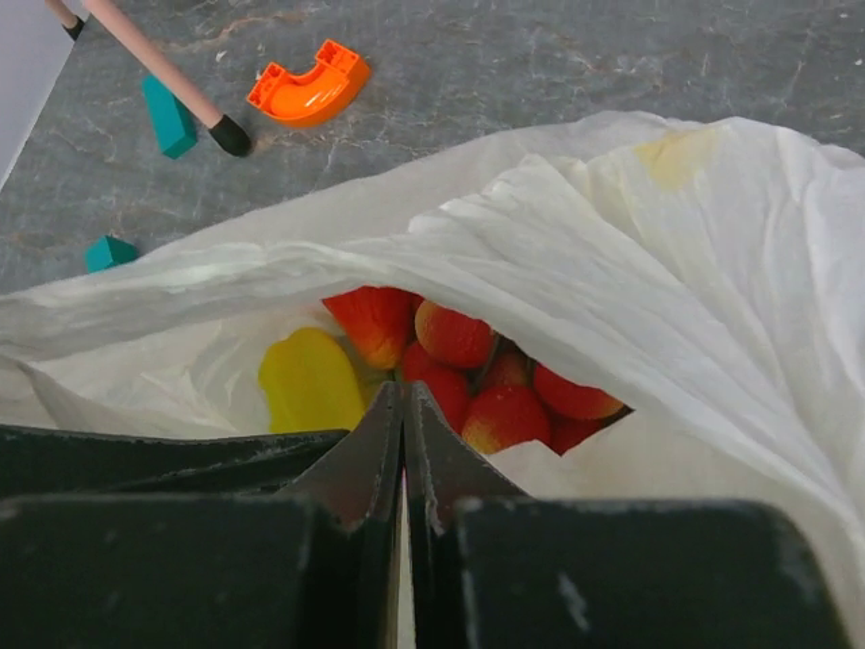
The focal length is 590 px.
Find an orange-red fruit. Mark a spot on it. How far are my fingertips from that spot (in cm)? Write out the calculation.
Where the fingertips would meet: pixel (404, 394), depth: about 14.9 cm
Orange-red fruit: pixel (453, 337), depth: about 26.7 cm
Forward = object depth - fingertip depth = 26.7 - 14.9 = 11.8 cm
Right of the fingertips: about 2.1 cm
Down from the fingertips: about -1.2 cm
Straight-line distance = sqrt(forward^2 + right^2 + down^2) = sqrt(11.8^2 + 2.1^2 + (-1.2)^2) = 12.0 cm
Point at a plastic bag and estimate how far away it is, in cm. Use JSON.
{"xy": [708, 264], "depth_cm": 20.1}
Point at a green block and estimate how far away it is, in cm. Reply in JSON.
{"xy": [111, 249], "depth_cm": 42.6}
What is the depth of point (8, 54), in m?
0.561
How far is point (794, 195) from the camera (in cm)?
19.8
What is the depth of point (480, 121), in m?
0.347
